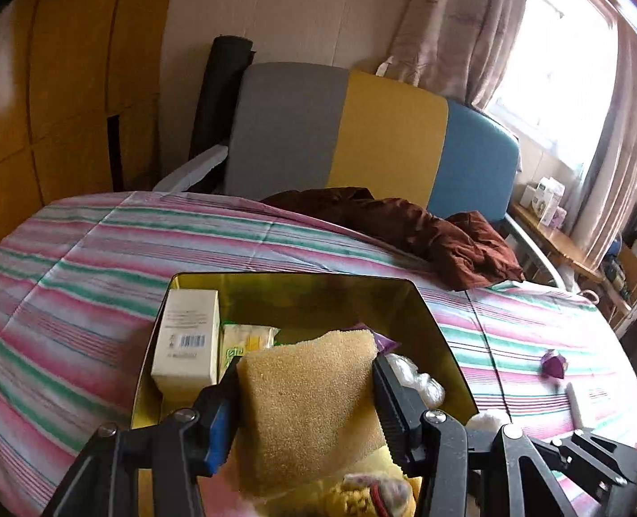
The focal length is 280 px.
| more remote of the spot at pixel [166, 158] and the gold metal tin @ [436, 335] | the spot at pixel [166, 158] |
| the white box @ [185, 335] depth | 20.4cm |
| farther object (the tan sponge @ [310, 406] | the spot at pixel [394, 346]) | the spot at pixel [394, 346] |
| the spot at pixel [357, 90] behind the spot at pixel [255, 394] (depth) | 75.0cm |
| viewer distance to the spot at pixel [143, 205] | 47.2cm |
